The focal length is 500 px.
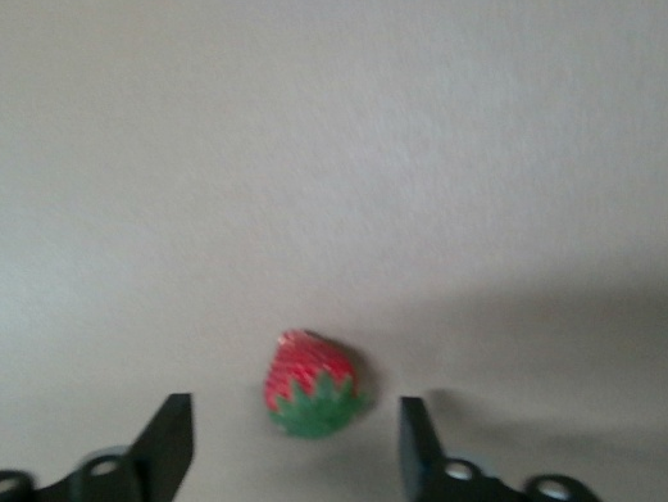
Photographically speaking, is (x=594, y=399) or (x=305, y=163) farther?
(x=305, y=163)

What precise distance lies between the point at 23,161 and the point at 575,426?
257 mm

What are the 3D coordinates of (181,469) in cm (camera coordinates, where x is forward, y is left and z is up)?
(14.7, 4.5, -6.4)

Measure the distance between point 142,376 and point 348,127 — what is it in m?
0.138

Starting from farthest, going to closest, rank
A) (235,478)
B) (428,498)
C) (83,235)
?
(83,235)
(235,478)
(428,498)

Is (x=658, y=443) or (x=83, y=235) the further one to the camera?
(x=83, y=235)

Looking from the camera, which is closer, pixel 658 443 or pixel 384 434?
pixel 658 443

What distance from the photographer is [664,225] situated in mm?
140

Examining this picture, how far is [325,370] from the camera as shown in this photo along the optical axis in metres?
0.174

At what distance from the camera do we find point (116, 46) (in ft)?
0.683

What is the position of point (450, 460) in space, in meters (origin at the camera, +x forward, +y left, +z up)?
(0.117, -0.027, -0.049)

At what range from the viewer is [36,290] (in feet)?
0.776

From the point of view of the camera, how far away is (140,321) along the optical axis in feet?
0.702

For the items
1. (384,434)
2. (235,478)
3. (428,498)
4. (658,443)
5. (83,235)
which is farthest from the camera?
(83,235)

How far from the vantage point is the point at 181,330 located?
0.676 ft

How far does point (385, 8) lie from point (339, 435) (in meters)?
0.152

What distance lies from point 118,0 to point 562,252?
20.2 centimetres

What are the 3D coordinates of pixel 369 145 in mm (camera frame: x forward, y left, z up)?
(172, -12, 37)

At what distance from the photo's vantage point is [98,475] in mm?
111

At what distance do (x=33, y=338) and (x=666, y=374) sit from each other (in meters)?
0.260

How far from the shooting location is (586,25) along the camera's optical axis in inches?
5.67

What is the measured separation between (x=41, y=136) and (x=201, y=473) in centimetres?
16.8

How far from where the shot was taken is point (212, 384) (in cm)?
20.2
